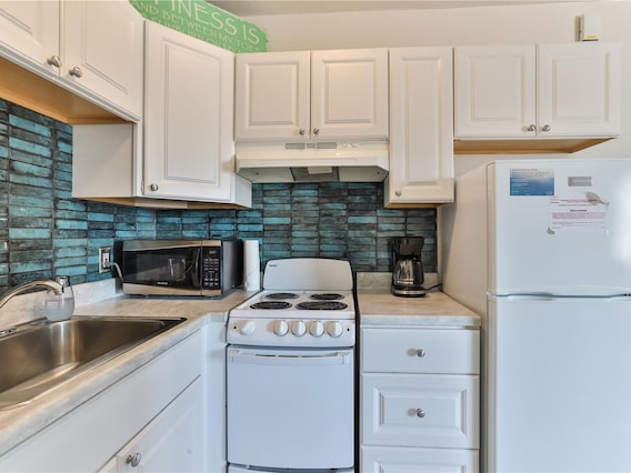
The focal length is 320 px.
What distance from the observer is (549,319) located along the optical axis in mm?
1186

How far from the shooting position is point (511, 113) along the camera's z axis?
1579mm

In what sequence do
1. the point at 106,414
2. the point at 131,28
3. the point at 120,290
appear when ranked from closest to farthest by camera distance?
the point at 106,414
the point at 131,28
the point at 120,290

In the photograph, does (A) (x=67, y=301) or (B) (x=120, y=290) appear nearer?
(A) (x=67, y=301)

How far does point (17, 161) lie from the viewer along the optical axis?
1.26 meters

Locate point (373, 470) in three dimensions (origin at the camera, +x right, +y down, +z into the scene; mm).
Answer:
(252, 999, 1347)

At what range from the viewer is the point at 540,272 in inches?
46.9

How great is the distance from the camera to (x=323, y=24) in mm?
2024

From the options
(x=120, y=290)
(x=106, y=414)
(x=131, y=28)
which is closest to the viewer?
(x=106, y=414)

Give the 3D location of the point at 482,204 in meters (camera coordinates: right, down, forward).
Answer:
(0.71, -0.13, 1.31)

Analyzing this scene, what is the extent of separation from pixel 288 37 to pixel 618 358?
7.74 feet

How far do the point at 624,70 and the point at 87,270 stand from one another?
3.21m

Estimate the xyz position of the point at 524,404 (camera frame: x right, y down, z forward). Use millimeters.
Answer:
(815, 653, 1200)

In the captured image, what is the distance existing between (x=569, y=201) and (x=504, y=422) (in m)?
0.89

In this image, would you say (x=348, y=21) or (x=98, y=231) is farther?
(x=348, y=21)

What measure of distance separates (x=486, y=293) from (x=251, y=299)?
1128 millimetres

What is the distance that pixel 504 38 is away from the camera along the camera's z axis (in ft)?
6.25

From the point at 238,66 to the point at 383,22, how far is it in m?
0.99

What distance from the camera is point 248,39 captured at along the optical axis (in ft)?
6.17

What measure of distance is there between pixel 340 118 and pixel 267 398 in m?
1.39

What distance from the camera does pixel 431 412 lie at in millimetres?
1313

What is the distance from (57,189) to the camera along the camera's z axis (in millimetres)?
1450
